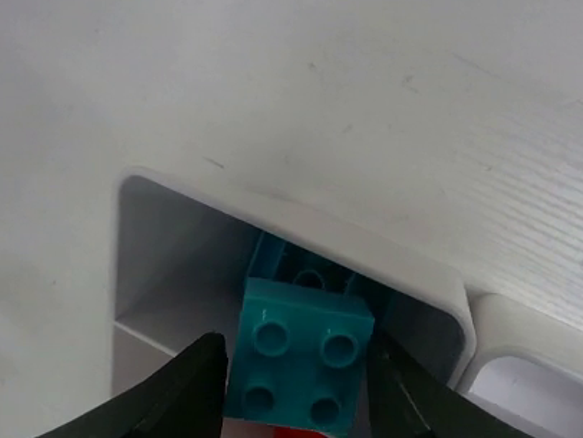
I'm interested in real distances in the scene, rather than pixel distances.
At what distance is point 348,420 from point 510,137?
155 mm

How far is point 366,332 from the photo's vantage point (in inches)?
5.26

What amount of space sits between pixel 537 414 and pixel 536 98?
0.134m

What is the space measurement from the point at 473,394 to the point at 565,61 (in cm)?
14.5

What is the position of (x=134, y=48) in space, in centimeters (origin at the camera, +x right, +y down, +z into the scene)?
(-7.9, -8.5, 29.6)

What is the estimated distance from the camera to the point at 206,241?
0.664ft

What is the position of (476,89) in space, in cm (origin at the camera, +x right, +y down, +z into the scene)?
(7.9, -5.5, 24.4)

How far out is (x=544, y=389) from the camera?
23.2 cm

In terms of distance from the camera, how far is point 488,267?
241 mm

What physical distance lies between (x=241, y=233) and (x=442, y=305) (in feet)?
0.407

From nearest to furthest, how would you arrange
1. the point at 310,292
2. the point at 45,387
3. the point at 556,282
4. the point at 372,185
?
the point at 310,292 < the point at 556,282 < the point at 372,185 < the point at 45,387

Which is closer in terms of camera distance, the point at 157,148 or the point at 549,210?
the point at 549,210

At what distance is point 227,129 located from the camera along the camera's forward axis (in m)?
0.280

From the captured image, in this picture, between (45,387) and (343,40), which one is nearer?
(343,40)

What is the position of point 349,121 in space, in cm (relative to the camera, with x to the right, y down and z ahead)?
(2.7, -4.4, 26.1)

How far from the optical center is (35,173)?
1.033 ft

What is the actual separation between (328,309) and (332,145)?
0.141m

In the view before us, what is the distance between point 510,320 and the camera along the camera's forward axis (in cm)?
20.0

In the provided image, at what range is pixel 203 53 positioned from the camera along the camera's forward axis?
284 mm

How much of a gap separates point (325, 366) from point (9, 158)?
0.841 ft

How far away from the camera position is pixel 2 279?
0.322 metres

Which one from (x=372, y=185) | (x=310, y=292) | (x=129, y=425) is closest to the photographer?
(x=129, y=425)

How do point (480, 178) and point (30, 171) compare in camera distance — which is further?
point (30, 171)
